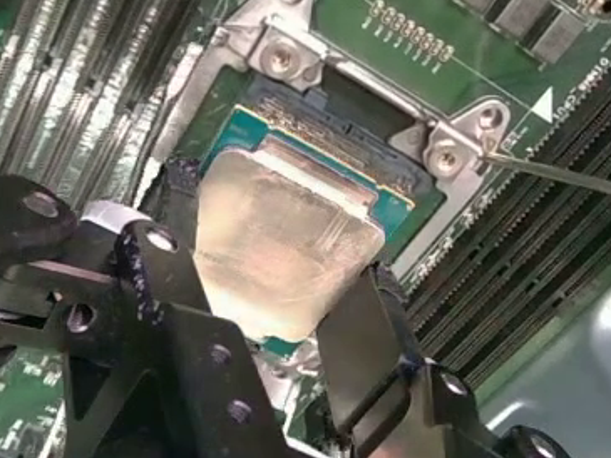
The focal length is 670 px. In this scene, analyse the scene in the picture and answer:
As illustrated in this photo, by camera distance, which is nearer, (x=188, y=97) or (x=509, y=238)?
(x=188, y=97)

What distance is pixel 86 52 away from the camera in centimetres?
14.7

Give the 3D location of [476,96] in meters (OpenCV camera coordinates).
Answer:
(0.039, -0.031, 0.163)

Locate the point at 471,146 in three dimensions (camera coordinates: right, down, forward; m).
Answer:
(0.038, -0.019, 0.164)

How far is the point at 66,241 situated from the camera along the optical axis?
10.3 cm

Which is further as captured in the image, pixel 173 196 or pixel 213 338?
pixel 173 196

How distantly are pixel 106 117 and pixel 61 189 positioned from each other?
23 millimetres

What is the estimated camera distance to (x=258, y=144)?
138 millimetres

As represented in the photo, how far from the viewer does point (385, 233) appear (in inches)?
5.90

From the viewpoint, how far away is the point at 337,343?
5.81 inches

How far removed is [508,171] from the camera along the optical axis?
17.3 cm

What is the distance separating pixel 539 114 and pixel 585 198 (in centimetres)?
2.7

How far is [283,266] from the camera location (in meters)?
0.149

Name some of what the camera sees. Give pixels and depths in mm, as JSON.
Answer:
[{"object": "flat silvery-beige square cpu", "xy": [290, 216], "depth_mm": 143}]

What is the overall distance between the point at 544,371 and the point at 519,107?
0.081m

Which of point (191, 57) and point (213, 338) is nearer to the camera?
point (213, 338)

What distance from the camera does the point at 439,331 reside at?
19.5 cm

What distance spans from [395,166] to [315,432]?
0.089m
